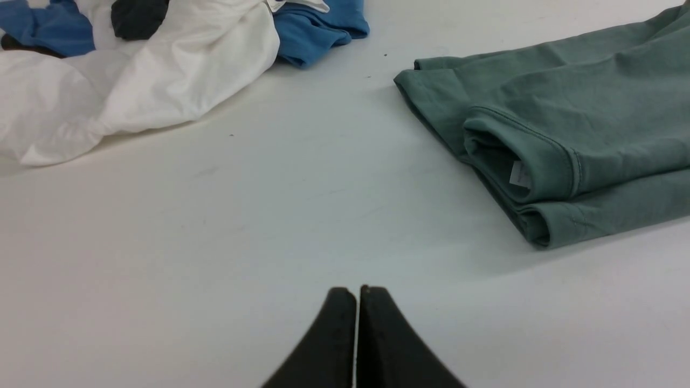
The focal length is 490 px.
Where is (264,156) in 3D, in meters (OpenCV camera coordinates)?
(-0.065, -0.035, 0.381)

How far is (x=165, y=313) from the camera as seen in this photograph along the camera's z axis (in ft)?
0.906

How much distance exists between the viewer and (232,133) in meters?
0.409

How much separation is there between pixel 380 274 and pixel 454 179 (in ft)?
0.320

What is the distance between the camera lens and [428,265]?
28.3cm

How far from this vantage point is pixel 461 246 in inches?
11.51

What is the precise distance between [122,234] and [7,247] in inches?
3.08

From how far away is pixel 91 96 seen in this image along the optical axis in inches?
18.10

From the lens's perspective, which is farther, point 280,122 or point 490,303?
point 280,122

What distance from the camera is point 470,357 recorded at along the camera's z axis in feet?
0.780

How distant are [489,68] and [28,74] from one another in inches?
16.77

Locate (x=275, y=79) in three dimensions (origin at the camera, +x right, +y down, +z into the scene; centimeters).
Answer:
(-7.0, -11.8, 47.5)

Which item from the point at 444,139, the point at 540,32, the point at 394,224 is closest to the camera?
the point at 394,224

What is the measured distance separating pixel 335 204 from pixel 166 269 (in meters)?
0.115

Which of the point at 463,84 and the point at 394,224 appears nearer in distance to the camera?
the point at 394,224

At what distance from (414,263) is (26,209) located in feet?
0.939

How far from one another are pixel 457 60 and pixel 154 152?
28.0 centimetres

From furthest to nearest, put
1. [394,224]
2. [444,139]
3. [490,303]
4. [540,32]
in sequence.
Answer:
[540,32]
[444,139]
[394,224]
[490,303]

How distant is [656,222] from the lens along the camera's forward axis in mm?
284

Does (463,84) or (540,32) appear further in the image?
(540,32)

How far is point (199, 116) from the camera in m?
0.423

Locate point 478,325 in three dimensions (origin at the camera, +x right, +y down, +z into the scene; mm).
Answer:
(68, 65, 251)

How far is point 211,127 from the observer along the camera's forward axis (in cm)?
42.0
